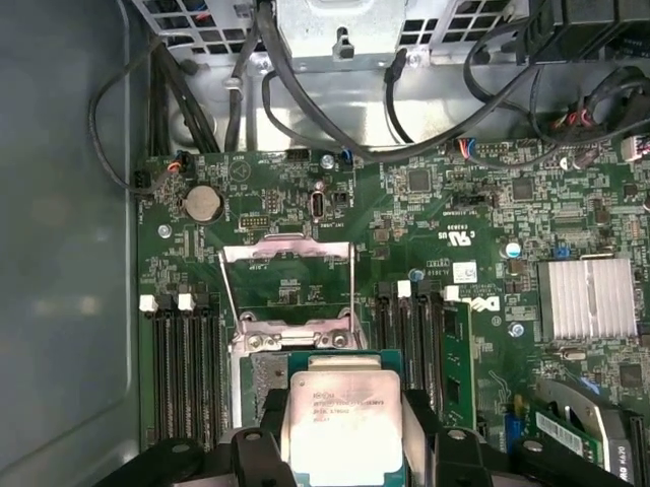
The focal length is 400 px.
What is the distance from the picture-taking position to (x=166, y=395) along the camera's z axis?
0.728 ft

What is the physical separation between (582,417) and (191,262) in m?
0.202

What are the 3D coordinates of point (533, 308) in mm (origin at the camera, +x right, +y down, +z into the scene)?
(117, 34, 222)

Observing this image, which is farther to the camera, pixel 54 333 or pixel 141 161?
pixel 141 161

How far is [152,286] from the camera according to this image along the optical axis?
22.8 centimetres

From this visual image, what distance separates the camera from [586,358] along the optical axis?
0.219m

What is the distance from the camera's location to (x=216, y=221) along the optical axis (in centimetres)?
23.0

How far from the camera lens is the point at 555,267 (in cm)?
21.5

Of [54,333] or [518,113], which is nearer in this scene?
[54,333]

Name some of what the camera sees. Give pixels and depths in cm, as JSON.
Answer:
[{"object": "cover", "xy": [290, 250], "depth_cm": 22.6}]

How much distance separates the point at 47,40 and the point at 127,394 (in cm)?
17.3

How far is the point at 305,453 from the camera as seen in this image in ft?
0.499

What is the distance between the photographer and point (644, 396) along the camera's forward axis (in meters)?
0.217

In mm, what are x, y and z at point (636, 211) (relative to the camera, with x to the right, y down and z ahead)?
(176, -21, 224)

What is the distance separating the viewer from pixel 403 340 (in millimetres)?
219

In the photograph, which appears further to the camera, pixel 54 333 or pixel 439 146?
pixel 439 146

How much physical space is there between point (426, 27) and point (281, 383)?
21.3 cm

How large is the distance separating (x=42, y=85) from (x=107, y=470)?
0.179 m
